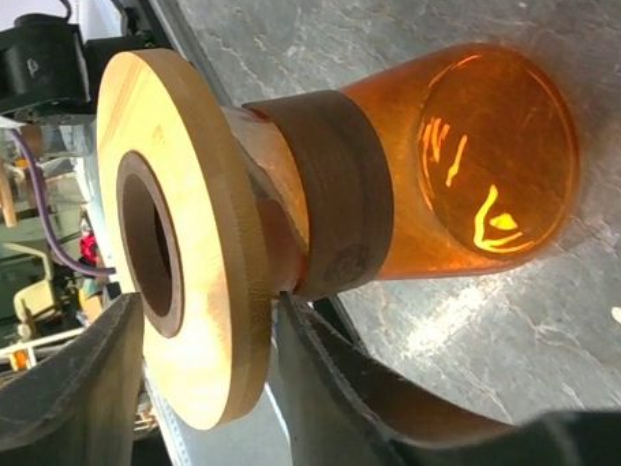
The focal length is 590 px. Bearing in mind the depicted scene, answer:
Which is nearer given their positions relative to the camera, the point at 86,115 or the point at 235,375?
the point at 235,375

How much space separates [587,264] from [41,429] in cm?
20.1

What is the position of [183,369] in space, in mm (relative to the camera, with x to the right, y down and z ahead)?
(-38, 41, 172)

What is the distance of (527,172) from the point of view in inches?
8.09

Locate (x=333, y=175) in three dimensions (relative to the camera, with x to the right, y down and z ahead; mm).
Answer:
(6, -16, 164)

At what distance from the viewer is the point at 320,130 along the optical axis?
0.17 meters

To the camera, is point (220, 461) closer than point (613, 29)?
No

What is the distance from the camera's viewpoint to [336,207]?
163 millimetres

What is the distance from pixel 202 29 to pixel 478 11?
27.5cm

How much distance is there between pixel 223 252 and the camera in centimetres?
13.3

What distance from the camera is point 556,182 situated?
0.21 metres

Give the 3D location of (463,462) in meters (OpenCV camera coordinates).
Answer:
(0.012, 0.018, 0.049)

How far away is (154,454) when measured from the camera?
1.09 metres

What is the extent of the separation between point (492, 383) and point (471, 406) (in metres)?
0.02

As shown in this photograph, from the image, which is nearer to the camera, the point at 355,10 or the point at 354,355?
the point at 354,355

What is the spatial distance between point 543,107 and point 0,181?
0.86 meters

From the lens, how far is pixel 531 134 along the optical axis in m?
0.21

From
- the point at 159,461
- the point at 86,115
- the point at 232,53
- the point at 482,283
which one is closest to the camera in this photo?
the point at 482,283

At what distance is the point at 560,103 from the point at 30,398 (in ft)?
0.64

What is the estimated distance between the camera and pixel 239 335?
0.14m

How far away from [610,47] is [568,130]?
0.03m

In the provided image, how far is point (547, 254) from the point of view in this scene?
23.6 cm

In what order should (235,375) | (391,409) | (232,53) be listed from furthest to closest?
(232,53), (235,375), (391,409)
